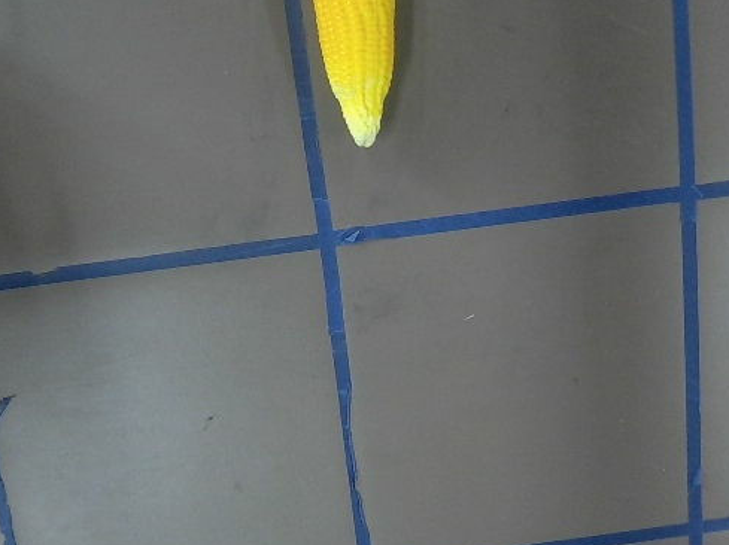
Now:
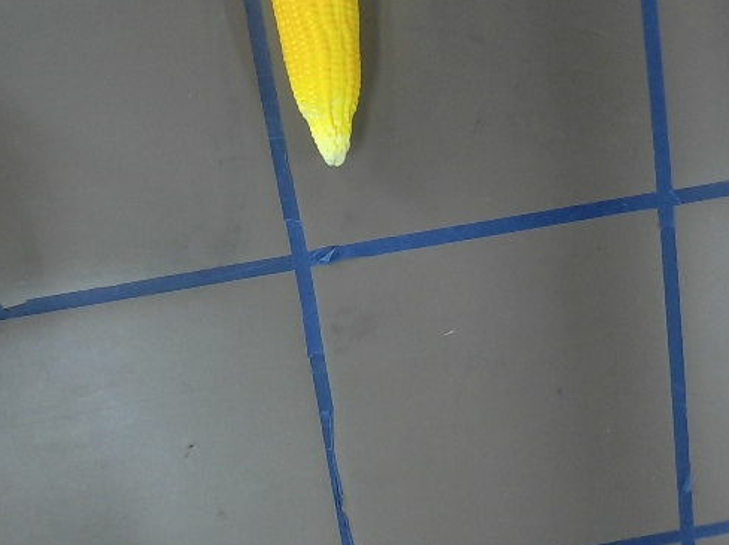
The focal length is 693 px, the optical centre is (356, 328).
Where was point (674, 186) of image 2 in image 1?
[697, 181]
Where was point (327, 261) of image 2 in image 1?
[352, 241]
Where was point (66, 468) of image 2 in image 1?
[87, 435]
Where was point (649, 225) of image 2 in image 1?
[671, 219]
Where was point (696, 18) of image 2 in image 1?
[726, 16]
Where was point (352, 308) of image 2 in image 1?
[374, 289]
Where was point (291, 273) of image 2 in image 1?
[316, 251]
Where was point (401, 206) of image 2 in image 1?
[427, 190]
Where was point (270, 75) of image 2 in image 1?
[304, 55]
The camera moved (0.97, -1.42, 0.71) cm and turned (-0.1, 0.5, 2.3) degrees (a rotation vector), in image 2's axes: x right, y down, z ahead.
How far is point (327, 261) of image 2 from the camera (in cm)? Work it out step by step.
Match in image 1: (352, 241)
Lens distortion: small
With the camera's turn undone = (352, 241) rotated by (0.1, -0.5, -2.3) degrees = (342, 240)
Disparity in y = 240 - 261 = -21 px
Pixels from centre = 240 - 328 = -88 px
Depth = (focal length * move down - pixels from centre * move ahead) / disparity = (693 * (-1.42) - (-88) * 0.71) / (-21) = (-984.06 - (-62.48)) / (-21) = -921.58 / (-21) = 43.9 cm
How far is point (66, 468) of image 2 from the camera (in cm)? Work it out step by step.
Match in image 1: (87, 435)
Lens distortion: small
With the camera's turn undone = (87, 435) rotated by (0.1, -0.5, -2.3) degrees = (85, 445)
Disparity in y = 445 - 468 = -23 px
Pixels from centre = 445 - 328 = 117 px
Depth = (focal length * move down - pixels from centre * move ahead) / disparity = (693 * (-1.42) - 117 * 0.71) / (-23) = (-984.06 - 83.07) / (-23) = -1067.13 / (-23) = 46.4 cm
